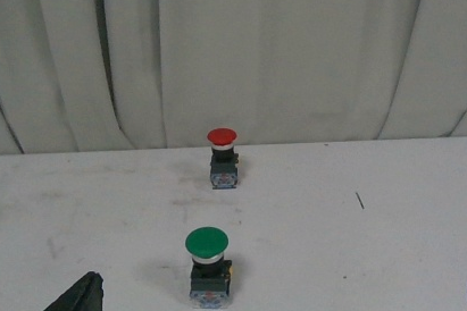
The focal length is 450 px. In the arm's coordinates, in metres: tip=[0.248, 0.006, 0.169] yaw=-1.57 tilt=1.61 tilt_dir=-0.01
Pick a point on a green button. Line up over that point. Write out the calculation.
Green button: at (208, 263)
Spot straight below the gripper: below the picture
Offset right in the picture ≈ -0.036 m
Offset up in the picture ≈ 0.235 m
Picture right, in the arm's axes = (cos(yaw), sin(yaw)) = (cos(-1.57), sin(-1.57)) = (0.001, -1.000)
Picture up, in the arm's axes = (-sin(yaw), cos(yaw)) = (1.000, 0.001)
Move = offset right · picture right + offset up · picture up = -0.036 · (0.001, -1.000) + 0.235 · (1.000, 0.001) = (0.235, 0.036) m
New position = tip + move = (0.248, 0.006) + (0.235, 0.036) = (0.483, 0.042) m
Length of the move = √(0.235² + 0.036²) = 0.238 m
Already lined up (within 0.02 m)? 0.238 ≥ 0.02, so no
